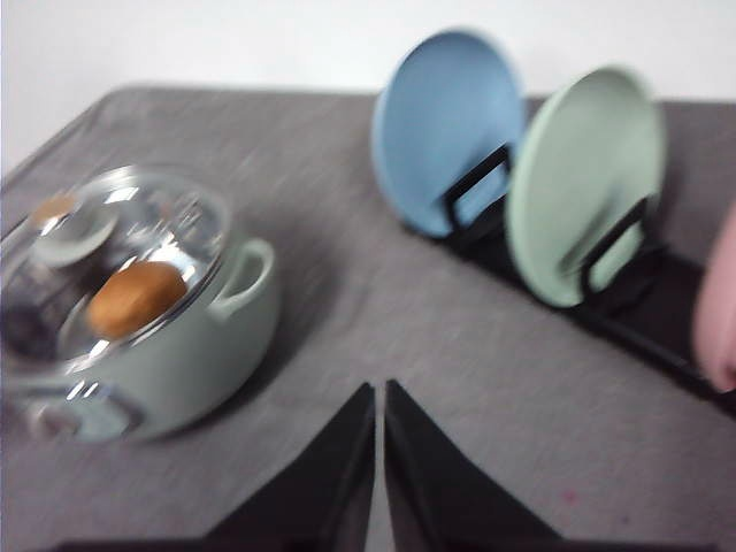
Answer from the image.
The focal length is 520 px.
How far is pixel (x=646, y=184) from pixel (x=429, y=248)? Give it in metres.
0.219 m
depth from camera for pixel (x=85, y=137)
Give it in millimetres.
910 mm
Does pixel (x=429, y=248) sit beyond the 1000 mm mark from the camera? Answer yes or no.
no
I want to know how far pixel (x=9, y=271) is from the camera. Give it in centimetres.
49.0 cm
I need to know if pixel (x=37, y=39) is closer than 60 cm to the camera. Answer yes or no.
no
